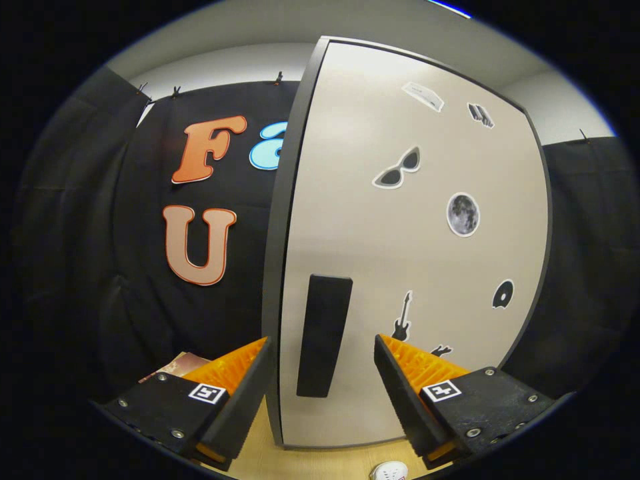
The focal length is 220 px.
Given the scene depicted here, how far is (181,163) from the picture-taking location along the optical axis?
26.24 inches

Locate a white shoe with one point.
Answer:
[389, 472]

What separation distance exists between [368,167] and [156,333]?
109.0 centimetres

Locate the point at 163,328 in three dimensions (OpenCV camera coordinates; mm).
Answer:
(-696, 433, 701)

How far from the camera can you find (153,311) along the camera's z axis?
0.69 m

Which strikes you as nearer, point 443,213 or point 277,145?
point 443,213

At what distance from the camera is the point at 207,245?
2.244 feet

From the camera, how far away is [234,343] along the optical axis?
2.324ft

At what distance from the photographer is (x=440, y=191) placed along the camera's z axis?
17.1 cm

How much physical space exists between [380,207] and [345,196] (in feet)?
0.10

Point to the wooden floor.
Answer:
[308, 460]

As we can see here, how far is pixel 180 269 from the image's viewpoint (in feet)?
2.26

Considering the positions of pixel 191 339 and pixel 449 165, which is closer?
pixel 449 165

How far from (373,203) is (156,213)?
2.798 feet

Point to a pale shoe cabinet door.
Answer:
(408,253)

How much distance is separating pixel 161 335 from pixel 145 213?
2.014ft

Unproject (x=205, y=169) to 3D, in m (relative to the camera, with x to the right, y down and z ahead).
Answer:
(-0.413, -0.292, 0.670)

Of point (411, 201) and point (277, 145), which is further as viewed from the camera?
point (277, 145)

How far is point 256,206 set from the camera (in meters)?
0.68

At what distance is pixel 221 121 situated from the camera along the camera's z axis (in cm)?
65.8
